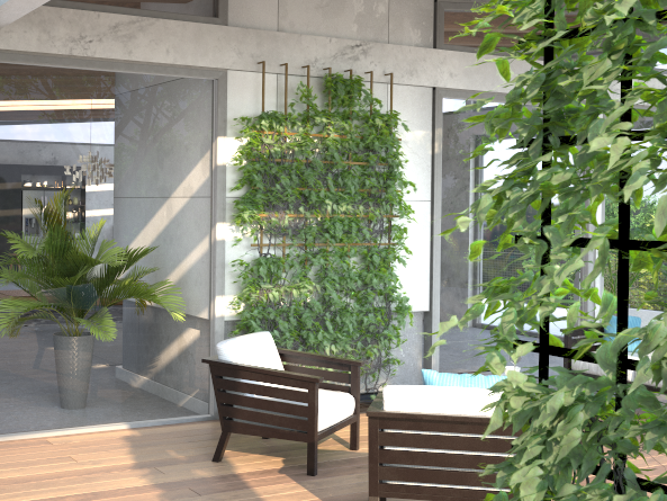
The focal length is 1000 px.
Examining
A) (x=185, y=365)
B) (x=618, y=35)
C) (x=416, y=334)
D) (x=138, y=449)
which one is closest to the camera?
(x=618, y=35)

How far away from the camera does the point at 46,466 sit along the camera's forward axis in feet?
19.8

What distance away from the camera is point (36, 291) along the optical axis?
22.2 feet

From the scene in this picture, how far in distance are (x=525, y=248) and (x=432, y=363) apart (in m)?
6.56

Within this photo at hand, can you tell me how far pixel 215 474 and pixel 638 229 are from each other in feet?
18.7

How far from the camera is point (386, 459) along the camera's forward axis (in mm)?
4911

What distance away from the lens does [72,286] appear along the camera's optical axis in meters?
6.92

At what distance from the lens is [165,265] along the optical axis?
24.0ft

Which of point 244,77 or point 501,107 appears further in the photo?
point 244,77

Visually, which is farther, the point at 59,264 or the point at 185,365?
the point at 185,365

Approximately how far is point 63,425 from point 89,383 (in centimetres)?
34

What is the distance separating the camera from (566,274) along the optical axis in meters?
1.88

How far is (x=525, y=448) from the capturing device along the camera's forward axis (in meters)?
2.01

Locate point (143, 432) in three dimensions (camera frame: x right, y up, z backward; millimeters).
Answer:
(-1348, -1292, -7029)

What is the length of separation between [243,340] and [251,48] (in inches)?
93.5

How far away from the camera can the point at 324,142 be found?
7735mm

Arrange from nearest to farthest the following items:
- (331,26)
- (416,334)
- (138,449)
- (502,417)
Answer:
1. (502,417)
2. (138,449)
3. (331,26)
4. (416,334)

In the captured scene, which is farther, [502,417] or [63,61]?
[63,61]

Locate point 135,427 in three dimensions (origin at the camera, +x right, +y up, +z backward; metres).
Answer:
(-1.44, -1.28, -7.18)

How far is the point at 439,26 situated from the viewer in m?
8.56

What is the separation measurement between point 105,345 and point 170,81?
1982 millimetres

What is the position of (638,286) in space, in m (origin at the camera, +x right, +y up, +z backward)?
(2.97, -0.35, -10.10)

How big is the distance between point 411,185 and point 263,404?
2.83 m
